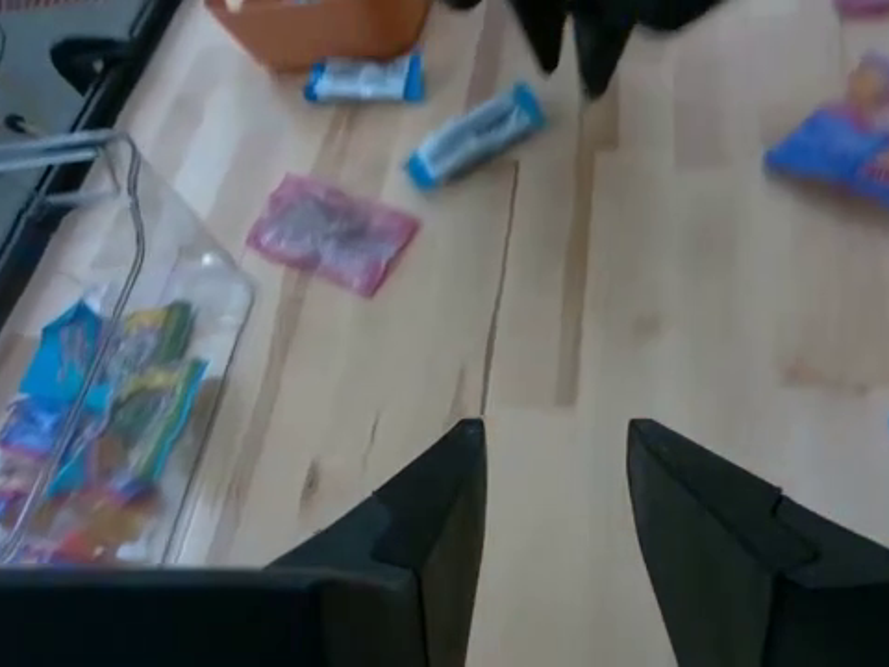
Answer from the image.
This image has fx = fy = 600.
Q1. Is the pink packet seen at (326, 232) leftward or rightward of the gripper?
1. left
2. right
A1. 1

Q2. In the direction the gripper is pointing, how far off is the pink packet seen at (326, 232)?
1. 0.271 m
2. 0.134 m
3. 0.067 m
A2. 1

